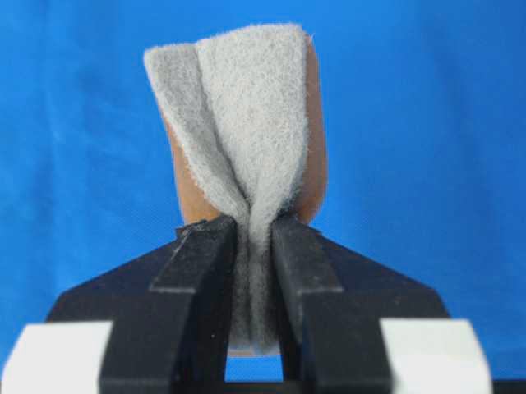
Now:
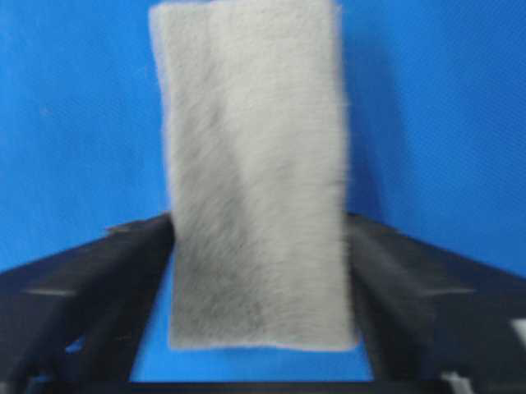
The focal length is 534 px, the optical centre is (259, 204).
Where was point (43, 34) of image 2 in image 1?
hidden
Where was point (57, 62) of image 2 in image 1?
hidden
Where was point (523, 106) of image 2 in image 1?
[499, 206]
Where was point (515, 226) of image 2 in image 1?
[494, 285]
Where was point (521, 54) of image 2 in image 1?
[498, 172]
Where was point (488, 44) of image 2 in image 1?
[476, 164]
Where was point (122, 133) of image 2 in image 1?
hidden
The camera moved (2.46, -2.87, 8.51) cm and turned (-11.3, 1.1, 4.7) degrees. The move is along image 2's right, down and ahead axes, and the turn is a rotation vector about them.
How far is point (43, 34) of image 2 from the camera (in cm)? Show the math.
Same point in image 1: hidden, so can't triangulate
Estimated depth ≈ 18.8 cm
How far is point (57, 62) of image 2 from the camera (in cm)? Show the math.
Same point in image 1: hidden, so can't triangulate
Estimated depth ≈ 18.7 cm
